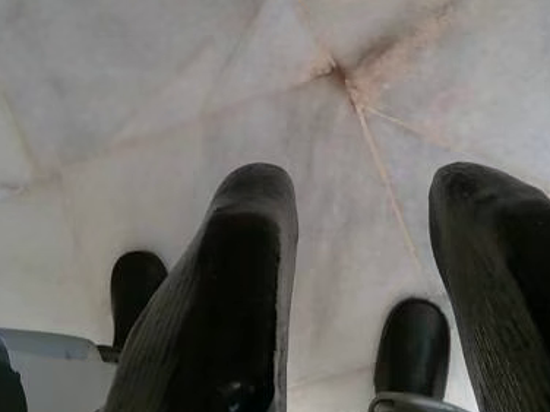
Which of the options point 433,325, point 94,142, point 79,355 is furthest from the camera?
point 94,142

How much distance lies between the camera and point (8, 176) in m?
0.759

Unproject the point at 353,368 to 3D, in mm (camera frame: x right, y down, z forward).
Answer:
(86, 177, 661)

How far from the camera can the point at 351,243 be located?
665 millimetres

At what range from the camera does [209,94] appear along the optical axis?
0.707m

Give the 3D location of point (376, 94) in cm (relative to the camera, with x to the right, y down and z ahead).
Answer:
(11.7, -12.8, 66.6)

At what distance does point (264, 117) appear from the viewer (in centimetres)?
69.2

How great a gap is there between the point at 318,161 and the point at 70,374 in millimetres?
358

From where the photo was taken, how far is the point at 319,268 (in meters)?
0.671

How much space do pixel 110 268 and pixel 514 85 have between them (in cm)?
51.6

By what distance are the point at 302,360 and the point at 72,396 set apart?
302mm

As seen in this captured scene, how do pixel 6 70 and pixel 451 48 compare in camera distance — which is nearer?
pixel 451 48

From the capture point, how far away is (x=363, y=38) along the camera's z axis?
67.2 cm

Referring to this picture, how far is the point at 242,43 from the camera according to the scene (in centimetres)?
70.2

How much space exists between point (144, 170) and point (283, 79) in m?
0.202

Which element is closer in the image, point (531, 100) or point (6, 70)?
point (531, 100)

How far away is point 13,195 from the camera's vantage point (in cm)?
75.5

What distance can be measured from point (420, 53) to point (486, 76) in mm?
78

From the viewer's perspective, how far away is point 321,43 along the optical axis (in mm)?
682

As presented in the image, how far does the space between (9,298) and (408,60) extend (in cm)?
56.7

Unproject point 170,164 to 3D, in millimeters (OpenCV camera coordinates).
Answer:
(-126, -50, 714)

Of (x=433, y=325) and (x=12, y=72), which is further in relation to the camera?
(x=12, y=72)

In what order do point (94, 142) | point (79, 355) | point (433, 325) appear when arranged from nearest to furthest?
point (79, 355), point (433, 325), point (94, 142)
